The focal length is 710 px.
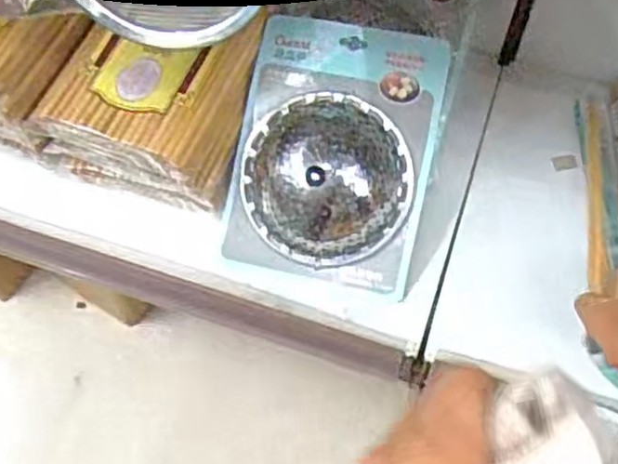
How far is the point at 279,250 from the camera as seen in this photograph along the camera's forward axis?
620 millimetres

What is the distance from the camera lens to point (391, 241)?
0.608m

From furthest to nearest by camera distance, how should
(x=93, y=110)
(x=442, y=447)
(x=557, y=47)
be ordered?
1. (x=557, y=47)
2. (x=93, y=110)
3. (x=442, y=447)

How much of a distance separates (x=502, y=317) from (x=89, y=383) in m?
0.437

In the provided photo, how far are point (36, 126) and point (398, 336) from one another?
1.138 ft

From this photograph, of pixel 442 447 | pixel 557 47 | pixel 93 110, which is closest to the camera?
pixel 442 447

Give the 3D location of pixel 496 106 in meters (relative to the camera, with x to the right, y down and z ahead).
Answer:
(0.194, -0.129, 0.720)

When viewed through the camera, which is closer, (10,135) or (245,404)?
(10,135)

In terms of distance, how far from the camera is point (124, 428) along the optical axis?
2.458ft

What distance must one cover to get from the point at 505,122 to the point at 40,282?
53.8 cm

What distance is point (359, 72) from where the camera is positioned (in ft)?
1.997

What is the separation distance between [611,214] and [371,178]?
0.770 ft

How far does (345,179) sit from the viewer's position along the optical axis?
1.900ft

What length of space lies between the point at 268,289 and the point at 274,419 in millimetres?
192

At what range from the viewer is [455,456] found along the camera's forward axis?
8.58 inches

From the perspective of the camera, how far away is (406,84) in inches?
23.40

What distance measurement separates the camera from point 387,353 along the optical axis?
0.602 m

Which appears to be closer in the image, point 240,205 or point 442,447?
point 442,447

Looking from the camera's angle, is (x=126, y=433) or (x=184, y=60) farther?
(x=126, y=433)

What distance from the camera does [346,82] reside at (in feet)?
2.007

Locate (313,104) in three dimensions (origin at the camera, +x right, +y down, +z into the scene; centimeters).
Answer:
(0.4, -10.9, 60.5)

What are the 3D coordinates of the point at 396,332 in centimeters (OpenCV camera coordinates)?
(7.4, 8.5, 59.3)

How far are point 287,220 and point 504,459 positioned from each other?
39.4 centimetres
